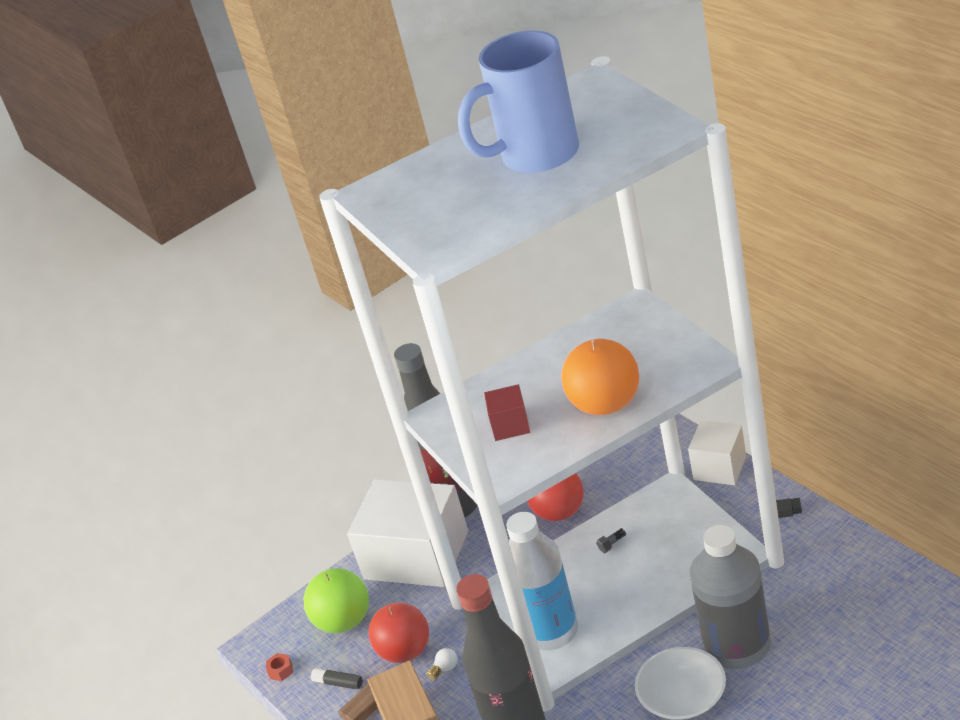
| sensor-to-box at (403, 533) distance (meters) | 1.78 |
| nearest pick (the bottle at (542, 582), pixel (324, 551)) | bottle at (542, 582) |
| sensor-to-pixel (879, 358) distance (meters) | 2.01 |
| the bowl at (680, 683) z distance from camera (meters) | 1.63 |
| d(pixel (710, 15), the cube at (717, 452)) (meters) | 0.51 |
